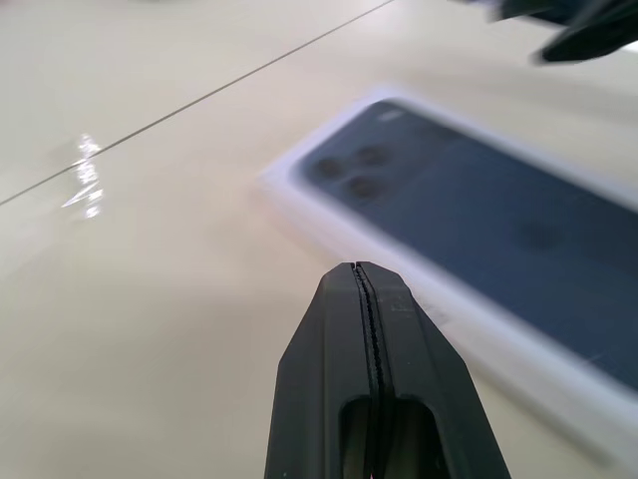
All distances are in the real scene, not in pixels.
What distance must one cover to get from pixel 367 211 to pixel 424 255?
0.026 meters

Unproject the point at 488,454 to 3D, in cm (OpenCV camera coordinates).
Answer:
(2.3, 2.9, 5.3)

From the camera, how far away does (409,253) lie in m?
0.129

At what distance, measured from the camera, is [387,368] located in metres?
0.061

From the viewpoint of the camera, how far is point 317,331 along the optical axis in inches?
2.74

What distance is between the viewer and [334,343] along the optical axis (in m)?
0.065

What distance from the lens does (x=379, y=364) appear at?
62mm

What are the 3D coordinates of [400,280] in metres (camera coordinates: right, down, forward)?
(0.017, 0.008, 0.081)

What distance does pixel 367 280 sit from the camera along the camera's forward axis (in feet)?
0.268

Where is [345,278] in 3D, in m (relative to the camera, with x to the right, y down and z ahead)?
(0.005, 0.008, 0.083)

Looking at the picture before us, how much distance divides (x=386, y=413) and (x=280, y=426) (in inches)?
0.63

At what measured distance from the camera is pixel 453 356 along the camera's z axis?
0.065 metres

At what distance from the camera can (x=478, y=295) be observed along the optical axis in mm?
120

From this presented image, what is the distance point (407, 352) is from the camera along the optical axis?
2.49 inches
